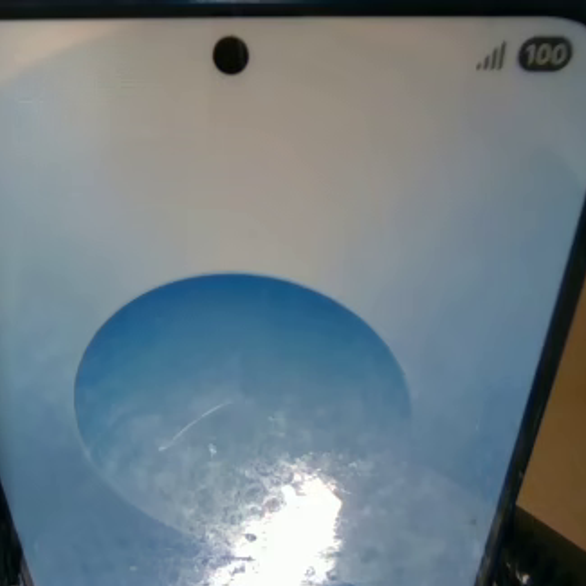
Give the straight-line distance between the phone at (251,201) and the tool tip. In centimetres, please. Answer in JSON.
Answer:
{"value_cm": 5.7}
